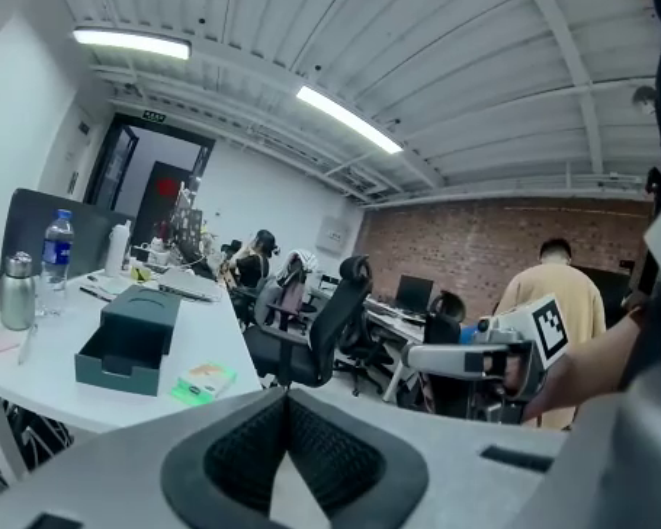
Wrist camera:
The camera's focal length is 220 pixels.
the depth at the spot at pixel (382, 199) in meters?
4.21

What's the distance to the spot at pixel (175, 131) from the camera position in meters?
2.86

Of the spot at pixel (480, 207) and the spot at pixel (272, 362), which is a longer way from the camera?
spot at pixel (480, 207)

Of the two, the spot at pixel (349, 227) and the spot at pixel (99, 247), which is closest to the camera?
spot at pixel (99, 247)

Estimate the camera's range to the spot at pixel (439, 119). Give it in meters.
2.07

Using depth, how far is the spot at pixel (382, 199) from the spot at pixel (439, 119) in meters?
2.17

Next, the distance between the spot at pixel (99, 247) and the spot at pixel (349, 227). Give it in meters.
4.17

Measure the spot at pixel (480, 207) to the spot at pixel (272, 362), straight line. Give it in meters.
3.04

